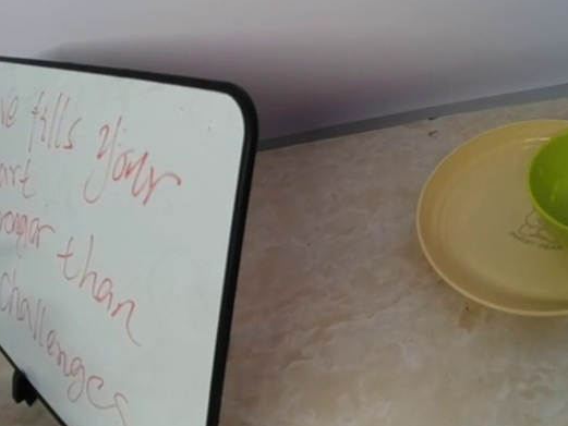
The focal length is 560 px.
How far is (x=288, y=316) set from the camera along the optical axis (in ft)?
1.528

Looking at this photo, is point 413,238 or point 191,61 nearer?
point 413,238

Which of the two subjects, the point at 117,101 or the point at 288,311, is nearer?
the point at 117,101

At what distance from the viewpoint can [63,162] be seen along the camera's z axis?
39.9 cm

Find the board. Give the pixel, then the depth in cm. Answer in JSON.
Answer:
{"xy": [110, 257], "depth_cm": 35.7}

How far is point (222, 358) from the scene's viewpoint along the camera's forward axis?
0.942 ft

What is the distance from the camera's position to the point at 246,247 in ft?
1.762

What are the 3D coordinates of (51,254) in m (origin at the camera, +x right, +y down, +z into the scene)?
(-0.185, 0.032, 0.423)

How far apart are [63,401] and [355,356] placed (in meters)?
0.244

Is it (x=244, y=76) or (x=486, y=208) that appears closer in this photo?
(x=486, y=208)

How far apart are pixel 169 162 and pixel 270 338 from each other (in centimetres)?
20.9

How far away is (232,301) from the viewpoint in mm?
281

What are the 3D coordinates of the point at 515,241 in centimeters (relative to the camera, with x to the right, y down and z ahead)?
(18.4, 2.2, 42.3)

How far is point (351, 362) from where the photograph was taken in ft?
1.362

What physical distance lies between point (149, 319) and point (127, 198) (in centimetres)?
7.6

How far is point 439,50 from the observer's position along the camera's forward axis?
1.788 feet

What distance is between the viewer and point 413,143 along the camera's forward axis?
1.802 ft

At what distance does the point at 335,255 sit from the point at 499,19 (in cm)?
28.2
